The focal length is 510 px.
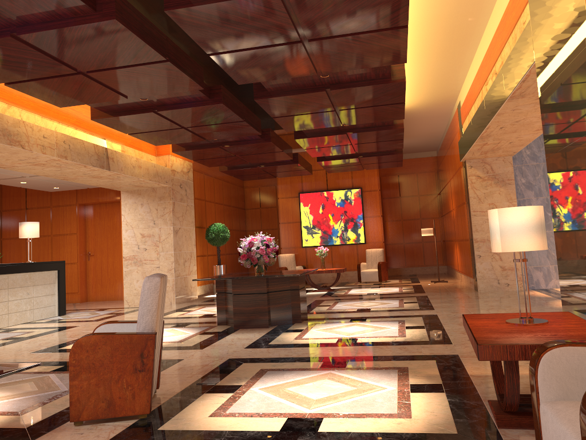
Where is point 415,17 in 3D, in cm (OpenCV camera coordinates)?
(169, -252, 702)

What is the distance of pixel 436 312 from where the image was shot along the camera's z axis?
7.78 m

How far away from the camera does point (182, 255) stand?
12227 mm

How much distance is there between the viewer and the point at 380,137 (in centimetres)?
1050

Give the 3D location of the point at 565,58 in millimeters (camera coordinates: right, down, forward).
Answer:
(2158, -1114, 4013)

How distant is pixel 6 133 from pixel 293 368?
5144 mm

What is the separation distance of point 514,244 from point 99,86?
5.31 meters

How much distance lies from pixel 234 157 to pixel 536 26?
7941mm

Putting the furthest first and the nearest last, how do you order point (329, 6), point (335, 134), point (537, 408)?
point (335, 134) → point (329, 6) → point (537, 408)

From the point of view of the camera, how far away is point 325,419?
3231 mm

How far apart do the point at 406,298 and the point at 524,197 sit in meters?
3.26

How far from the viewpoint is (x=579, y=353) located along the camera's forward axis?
2224mm

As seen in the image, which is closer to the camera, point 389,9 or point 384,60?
point 389,9

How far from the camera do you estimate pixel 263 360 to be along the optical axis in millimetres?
5117

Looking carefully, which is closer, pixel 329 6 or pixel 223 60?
pixel 329 6

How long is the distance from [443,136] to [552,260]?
223 inches

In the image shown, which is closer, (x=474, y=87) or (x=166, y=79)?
(x=166, y=79)

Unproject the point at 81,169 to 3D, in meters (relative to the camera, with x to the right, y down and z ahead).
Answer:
(-3.77, -0.54, 9.04)

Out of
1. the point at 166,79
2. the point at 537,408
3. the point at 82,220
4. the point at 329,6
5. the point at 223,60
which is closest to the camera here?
the point at 537,408

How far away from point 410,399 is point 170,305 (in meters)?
8.72

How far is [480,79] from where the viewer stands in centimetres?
812

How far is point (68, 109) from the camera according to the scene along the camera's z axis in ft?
29.1

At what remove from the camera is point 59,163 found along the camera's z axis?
27.6 feet
